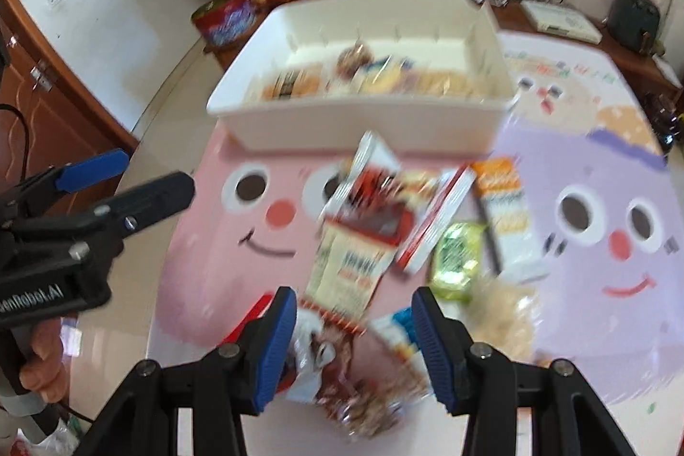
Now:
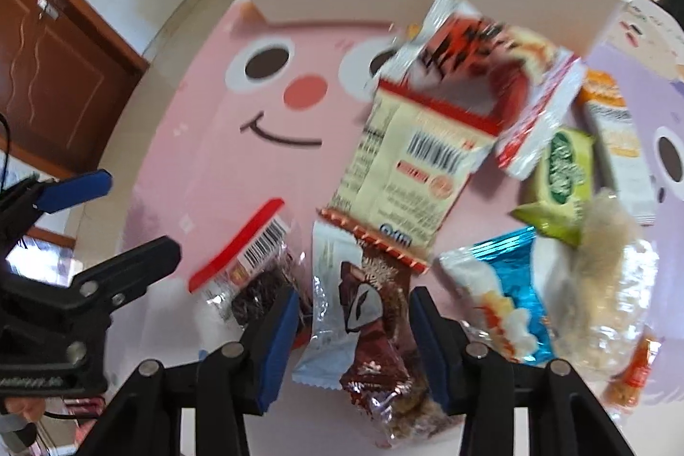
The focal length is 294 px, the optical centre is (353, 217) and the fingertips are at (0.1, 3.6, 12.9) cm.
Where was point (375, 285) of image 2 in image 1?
[330, 342]
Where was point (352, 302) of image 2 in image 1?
[317, 353]
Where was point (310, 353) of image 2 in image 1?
[294, 384]
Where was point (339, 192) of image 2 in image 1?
[307, 289]
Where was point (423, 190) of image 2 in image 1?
[354, 286]
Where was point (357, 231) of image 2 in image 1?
[320, 311]
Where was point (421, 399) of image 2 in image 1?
[365, 408]
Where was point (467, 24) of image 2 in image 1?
[372, 177]
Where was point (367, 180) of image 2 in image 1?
[322, 281]
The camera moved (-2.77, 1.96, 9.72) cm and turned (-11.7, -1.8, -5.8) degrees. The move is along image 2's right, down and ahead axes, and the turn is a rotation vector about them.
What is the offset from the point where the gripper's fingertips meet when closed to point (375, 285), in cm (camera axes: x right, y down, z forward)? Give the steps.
Same point in image 1: (330, 342)
Lens distortion: too large to triangulate
Depth ≈ 12.6 cm
Right of the camera = (x − centre x) × depth ÷ focal length = (375 − 353) × 12.6 ÷ 294 = 0.9 cm
Down from the camera = (y − centre y) × depth ÷ focal length = (285 − 217) × 12.6 ÷ 294 = 2.9 cm
Offset = (right, down, depth) − fingertips = (0.9, 2.9, 12.6) − (0.1, 3.6, 12.9) = (0.8, -0.7, -0.3) cm
Would the fingertips close on that exact spot? yes
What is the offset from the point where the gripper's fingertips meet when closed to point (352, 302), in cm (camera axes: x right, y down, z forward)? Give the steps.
Same point in image 1: (317, 353)
Lens distortion: too large to triangulate
Depth ≈ 12.2 cm
Right of the camera = (x − centre x) × depth ÷ focal length = (352 − 353) × 12.2 ÷ 294 = 0.0 cm
Down from the camera = (y − centre y) × depth ÷ focal length = (302 − 217) × 12.2 ÷ 294 = 3.5 cm
Offset = (right, down, depth) − fingertips = (0.0, 3.5, 12.2) − (0.1, 3.6, 12.9) = (-0.1, -0.1, -0.7) cm
Would the fingertips close on that exact spot? yes
